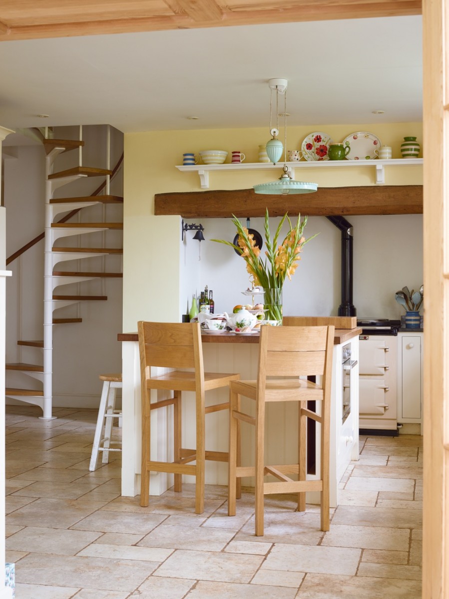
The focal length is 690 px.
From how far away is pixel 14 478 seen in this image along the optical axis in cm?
436

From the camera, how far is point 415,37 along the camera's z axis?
12.7 ft

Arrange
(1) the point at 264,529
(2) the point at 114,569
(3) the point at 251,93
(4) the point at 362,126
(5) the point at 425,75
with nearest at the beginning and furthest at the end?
(5) the point at 425,75 < (2) the point at 114,569 < (1) the point at 264,529 < (3) the point at 251,93 < (4) the point at 362,126

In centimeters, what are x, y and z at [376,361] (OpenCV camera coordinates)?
(131, 54, 591)

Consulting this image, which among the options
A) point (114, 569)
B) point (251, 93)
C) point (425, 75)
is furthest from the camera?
point (251, 93)

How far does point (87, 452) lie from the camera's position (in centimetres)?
513

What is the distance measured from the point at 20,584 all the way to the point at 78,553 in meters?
0.37

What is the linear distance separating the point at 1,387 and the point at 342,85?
134 inches

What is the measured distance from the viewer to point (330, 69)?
446 centimetres

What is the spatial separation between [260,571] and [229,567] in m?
0.13

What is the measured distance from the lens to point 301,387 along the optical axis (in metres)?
3.50

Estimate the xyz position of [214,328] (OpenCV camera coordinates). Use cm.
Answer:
(-6, 18, 425)

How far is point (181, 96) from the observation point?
5.08 metres

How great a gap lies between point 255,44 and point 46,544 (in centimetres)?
293

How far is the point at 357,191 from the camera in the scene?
19.2 feet

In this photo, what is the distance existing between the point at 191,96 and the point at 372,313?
2.77 meters

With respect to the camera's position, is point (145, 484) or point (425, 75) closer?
point (425, 75)

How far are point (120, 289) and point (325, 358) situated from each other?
407 centimetres

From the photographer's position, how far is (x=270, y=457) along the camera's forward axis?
13.3ft

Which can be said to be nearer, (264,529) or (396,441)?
(264,529)

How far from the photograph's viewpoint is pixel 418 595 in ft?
8.59

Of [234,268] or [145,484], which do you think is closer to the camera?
[145,484]

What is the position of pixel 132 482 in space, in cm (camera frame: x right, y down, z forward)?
(-53, 105, 394)
